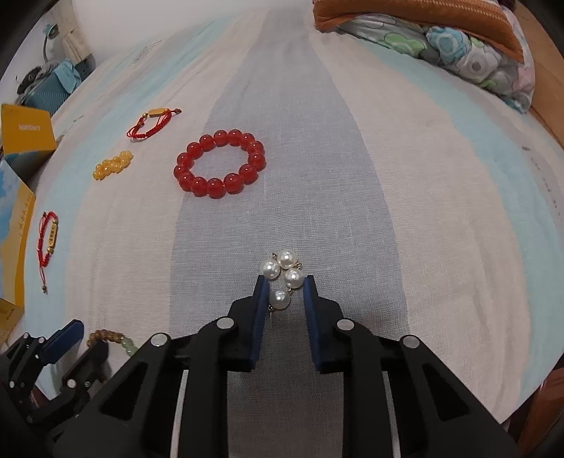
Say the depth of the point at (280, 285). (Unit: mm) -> around 121 mm
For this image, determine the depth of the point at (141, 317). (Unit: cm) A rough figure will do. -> around 11 cm
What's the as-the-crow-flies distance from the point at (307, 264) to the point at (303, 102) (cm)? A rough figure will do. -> around 18 cm
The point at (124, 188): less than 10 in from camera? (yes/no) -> yes
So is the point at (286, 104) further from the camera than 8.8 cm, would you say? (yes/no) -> yes
